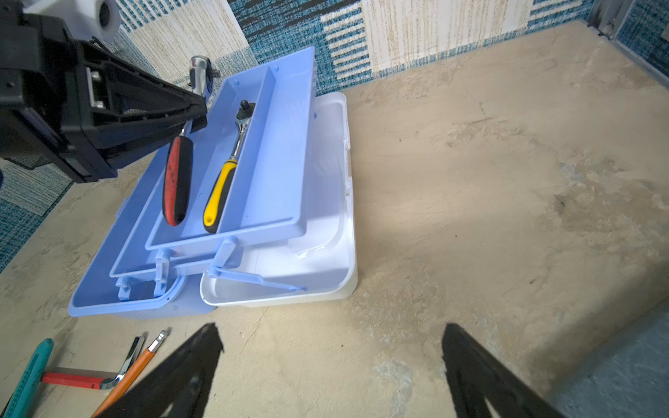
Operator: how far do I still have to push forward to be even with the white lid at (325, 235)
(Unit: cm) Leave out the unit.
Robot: 16.6
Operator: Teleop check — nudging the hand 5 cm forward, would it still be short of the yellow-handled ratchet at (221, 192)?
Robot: yes
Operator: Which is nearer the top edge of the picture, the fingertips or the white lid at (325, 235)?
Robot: the white lid at (325, 235)
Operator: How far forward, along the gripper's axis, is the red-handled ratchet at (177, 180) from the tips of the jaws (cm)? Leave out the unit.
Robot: 10.4
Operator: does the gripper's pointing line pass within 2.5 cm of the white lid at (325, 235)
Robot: no
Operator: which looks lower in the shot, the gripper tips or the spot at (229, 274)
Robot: the gripper tips
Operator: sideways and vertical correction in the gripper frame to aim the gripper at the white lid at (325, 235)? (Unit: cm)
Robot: left: 0.3, down: 6.2
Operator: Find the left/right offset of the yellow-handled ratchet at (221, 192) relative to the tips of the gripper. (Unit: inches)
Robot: left: 3.3
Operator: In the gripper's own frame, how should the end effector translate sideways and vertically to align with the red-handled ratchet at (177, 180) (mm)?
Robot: left: 112, up: 24
